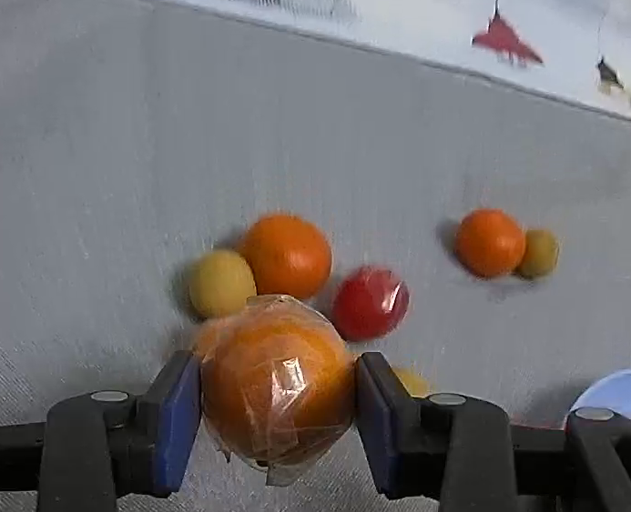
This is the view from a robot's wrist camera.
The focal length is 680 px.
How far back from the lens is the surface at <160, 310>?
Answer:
It's 25.7 cm away.
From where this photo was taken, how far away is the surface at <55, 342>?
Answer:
22.9 cm, roughly.
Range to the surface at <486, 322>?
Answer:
It's about 33.0 cm away.
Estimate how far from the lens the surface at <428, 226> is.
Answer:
The depth is 36.4 cm.
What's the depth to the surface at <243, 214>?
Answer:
Around 31.3 cm.
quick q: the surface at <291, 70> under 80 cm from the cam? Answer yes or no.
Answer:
yes
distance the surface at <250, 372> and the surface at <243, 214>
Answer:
Straight line: 18.1 cm.
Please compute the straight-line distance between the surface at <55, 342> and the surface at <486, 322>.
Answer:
I get 20.4 cm.
